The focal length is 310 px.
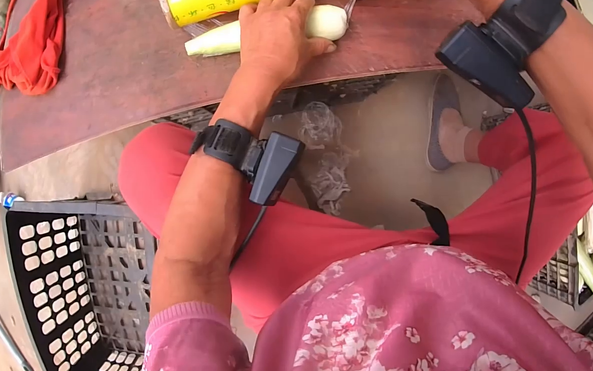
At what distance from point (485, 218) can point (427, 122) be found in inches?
14.84

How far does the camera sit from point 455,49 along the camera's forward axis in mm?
161

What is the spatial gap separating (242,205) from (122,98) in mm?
245

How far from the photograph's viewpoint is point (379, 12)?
1.238 ft

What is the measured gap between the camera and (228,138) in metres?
0.271

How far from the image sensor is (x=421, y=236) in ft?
1.222

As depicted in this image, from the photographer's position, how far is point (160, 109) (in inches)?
14.61

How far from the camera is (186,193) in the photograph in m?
0.264

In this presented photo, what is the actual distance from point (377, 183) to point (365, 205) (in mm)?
56

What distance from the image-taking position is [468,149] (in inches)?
21.95

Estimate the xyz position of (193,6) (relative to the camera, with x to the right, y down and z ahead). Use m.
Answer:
(-0.129, -0.207, 0.303)

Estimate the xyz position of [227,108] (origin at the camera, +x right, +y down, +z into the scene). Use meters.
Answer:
(-0.068, -0.073, 0.285)

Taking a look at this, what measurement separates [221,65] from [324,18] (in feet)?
0.474

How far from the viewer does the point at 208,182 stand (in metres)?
0.268

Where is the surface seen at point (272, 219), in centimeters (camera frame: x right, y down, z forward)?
(-2.8, 3.9, 35.3)

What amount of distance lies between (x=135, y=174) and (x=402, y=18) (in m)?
0.401

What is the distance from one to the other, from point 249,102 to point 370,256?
0.206m

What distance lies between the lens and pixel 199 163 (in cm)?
27.2
